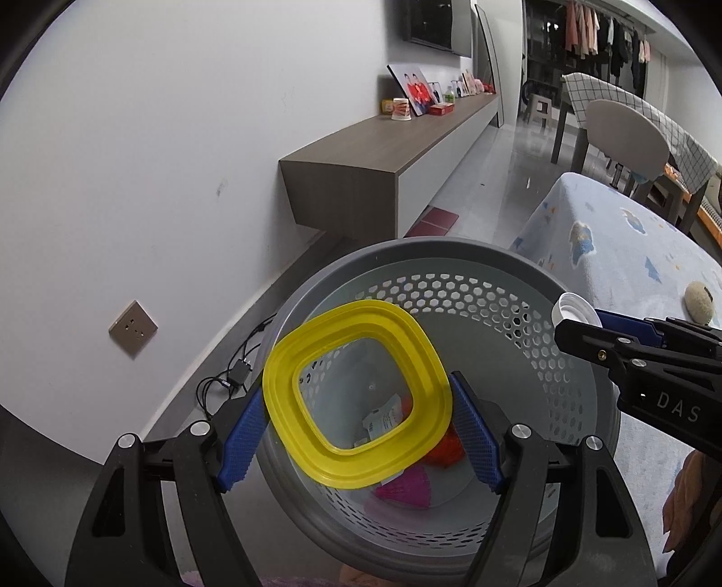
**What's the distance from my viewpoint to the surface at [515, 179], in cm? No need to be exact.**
136

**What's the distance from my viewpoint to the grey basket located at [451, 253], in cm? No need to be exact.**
24

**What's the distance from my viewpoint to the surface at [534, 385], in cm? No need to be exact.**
23

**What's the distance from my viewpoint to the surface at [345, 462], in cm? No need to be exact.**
10

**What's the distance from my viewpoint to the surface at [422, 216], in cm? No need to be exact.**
105

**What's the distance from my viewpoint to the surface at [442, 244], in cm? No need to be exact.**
24

